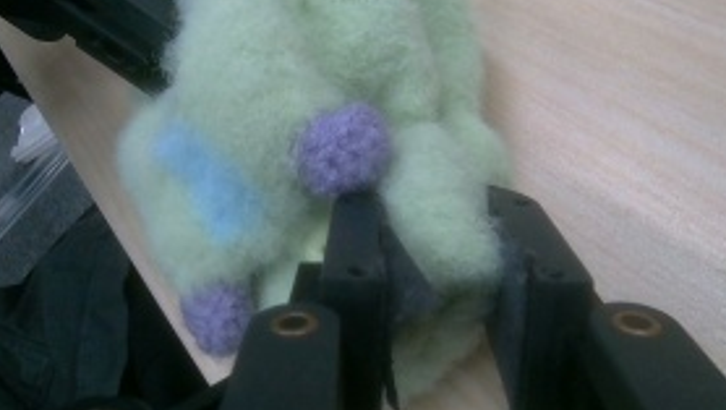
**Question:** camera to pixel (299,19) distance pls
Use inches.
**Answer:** Roughly 3.7 in

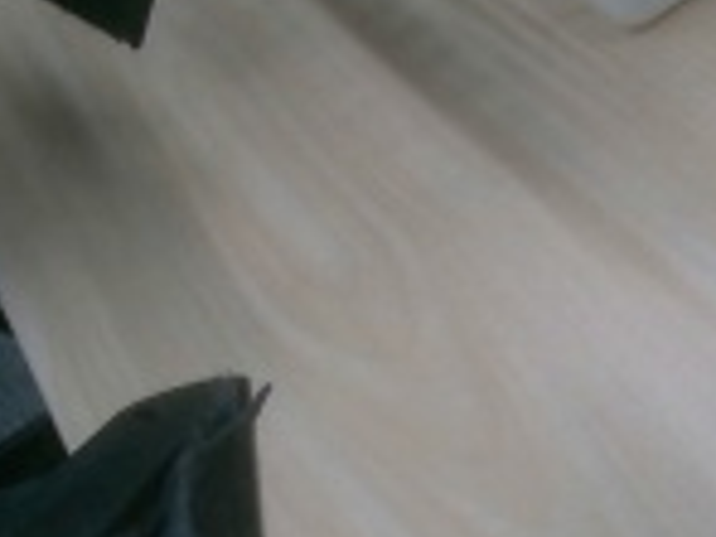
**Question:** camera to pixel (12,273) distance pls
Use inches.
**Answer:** Roughly 10.3 in

